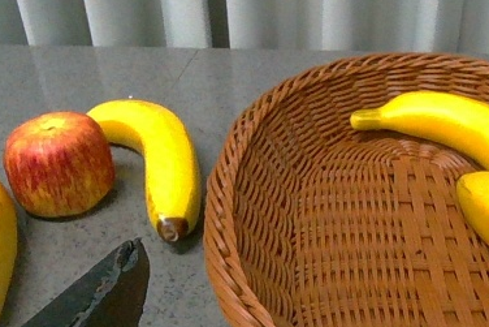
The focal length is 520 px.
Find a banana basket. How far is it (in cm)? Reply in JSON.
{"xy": [358, 287], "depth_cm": 28.5}
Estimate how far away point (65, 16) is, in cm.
65.8
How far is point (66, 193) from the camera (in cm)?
34.0
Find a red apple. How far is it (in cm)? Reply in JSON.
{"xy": [57, 154], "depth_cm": 33.4}
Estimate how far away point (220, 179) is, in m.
0.287
